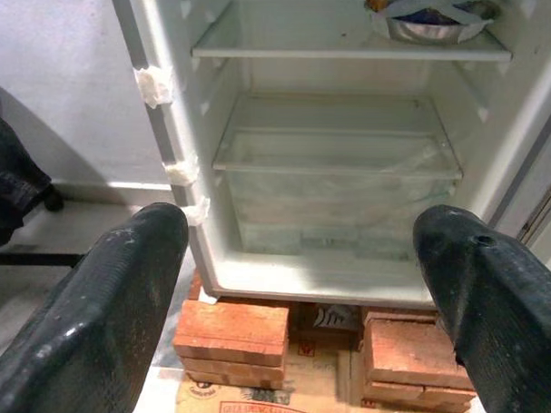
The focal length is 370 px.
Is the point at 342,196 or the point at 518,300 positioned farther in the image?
the point at 342,196

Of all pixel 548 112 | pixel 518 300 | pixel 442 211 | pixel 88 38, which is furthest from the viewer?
pixel 88 38

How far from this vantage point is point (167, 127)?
425mm

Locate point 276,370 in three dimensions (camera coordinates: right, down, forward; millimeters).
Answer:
(2, 313, 694)

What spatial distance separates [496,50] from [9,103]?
3.524 feet

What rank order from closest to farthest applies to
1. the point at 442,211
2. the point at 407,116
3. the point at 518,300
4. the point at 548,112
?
the point at 518,300 → the point at 442,211 → the point at 548,112 → the point at 407,116

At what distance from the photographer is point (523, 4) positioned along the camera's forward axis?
38.9 cm

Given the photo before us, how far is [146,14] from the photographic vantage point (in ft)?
1.138

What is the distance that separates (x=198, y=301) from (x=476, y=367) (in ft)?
2.235

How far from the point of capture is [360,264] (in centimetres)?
69.3

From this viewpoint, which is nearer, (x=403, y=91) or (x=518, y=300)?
(x=518, y=300)

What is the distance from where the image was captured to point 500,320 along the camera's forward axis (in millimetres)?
65

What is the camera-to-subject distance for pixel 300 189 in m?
0.597

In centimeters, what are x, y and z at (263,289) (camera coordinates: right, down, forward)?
(-2.1, 15.1, 67.2)

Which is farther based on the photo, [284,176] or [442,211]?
[284,176]

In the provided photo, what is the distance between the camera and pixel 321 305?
2.904 ft

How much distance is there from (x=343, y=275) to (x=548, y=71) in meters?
0.443

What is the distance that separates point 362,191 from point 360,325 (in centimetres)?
32.3

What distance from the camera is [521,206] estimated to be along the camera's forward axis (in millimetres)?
421

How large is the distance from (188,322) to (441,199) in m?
0.497

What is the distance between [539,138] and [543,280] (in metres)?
0.401

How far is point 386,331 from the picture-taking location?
65.4cm

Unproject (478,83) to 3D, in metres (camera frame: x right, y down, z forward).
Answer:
(0.275, -0.166, 0.483)
